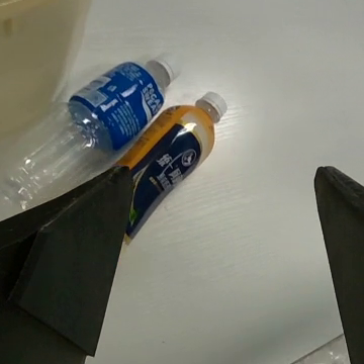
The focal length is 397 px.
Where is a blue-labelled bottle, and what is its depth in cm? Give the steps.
Pixel: (108, 109)
Opposite edges: (11, 201), (165, 57)
Apparent size = sqrt((165 - 11)^2 + (201 - 57)^2) = 211 px
True size: about 19.9 cm
Distance from the camera = focal length * true size / apparent size = 397 * 19.9 / 211 = 37.4 cm
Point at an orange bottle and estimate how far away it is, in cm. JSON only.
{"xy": [169, 164], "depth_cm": 35.4}
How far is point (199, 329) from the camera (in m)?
0.38
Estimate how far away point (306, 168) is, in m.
0.49
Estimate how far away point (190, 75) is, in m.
0.46
